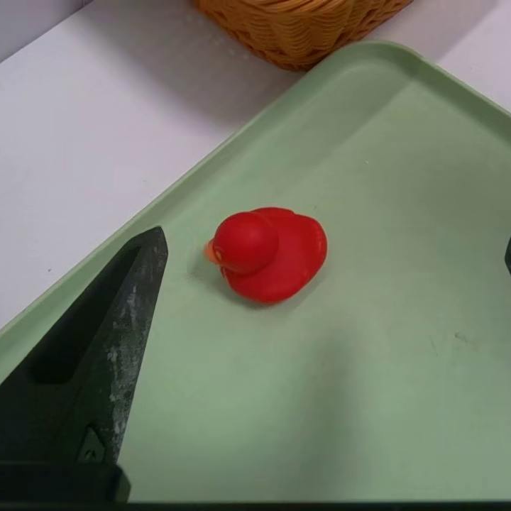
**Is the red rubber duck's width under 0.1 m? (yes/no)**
Yes.

